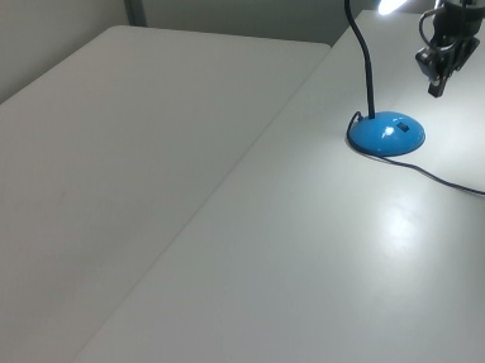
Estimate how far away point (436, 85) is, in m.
1.254
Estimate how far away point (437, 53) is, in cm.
119.2
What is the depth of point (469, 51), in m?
1.244
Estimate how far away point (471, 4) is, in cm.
111.6
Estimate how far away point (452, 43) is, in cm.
119.7
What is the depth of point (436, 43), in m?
1.184
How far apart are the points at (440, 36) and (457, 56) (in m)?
0.064
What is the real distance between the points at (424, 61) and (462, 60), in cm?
9.7
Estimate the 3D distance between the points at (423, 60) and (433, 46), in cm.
2.7
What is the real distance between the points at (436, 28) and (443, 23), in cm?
1.8
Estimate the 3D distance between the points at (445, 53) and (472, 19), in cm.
7.6
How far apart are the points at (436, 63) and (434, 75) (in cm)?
2.3
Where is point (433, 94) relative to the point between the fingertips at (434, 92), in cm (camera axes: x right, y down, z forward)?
-0.4, 0.5, -1.5
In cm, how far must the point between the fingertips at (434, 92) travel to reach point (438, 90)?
2.0
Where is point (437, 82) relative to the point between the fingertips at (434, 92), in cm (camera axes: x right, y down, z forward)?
-0.1, -1.1, -3.0
